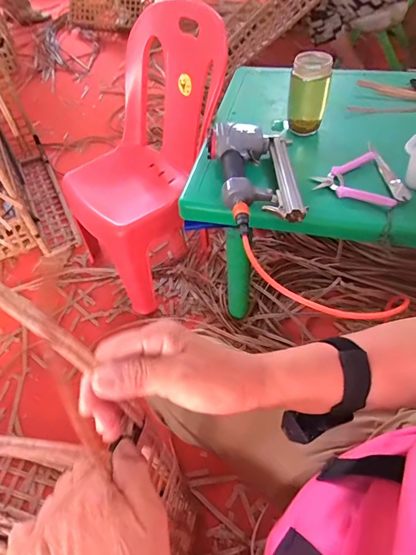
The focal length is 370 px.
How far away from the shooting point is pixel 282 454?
43.4 centimetres

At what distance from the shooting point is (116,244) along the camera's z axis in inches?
36.34

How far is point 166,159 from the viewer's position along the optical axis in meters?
1.14

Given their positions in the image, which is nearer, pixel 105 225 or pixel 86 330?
pixel 105 225

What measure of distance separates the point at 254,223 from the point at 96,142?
4.463ft

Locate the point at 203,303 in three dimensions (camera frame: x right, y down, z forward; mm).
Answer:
(-15, 80, 1156)

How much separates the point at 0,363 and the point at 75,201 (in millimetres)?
504

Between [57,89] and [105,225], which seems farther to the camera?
[57,89]

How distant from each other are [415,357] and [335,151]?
28.12 inches

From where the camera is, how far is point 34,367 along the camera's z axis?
101.6cm

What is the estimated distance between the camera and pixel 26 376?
1006mm

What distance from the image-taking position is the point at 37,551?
213 mm

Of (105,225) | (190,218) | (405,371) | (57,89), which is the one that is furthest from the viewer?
(57,89)

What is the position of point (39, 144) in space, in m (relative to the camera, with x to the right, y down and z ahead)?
(-0.743, -0.585, 1.662)

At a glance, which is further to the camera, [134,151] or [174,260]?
[174,260]

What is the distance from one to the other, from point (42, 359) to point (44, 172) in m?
0.94

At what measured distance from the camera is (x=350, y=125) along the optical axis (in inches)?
36.09

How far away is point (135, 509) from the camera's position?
22.2cm

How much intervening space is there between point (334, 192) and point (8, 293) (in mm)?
617

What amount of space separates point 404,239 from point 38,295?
103.2 centimetres

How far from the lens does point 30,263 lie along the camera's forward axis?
1.27m

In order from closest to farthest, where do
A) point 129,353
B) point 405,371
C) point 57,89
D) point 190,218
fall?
point 129,353, point 405,371, point 190,218, point 57,89

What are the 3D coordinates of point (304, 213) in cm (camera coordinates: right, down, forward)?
(16.4, -10.9, 64.6)
